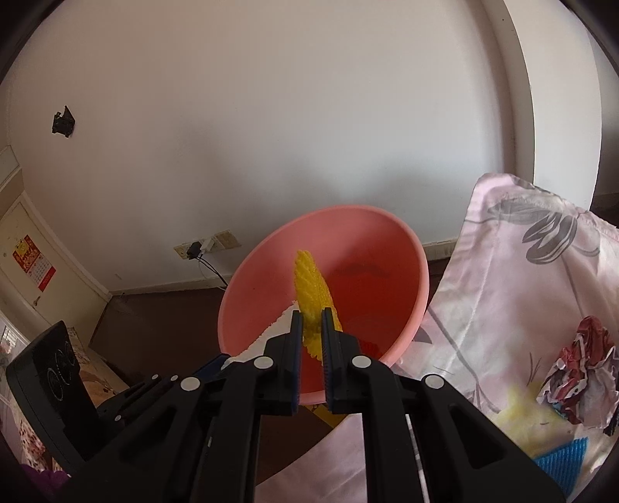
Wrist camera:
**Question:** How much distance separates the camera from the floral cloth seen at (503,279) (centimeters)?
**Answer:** approx. 16.0 centimeters

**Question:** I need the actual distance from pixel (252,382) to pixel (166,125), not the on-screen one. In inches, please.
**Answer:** approx. 31.5 inches

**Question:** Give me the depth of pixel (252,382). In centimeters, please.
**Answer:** approx. 6.9 centimeters

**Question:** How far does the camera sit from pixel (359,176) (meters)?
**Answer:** approx. 0.608 meters

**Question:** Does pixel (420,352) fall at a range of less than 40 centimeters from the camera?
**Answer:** yes

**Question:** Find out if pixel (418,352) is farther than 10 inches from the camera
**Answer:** no

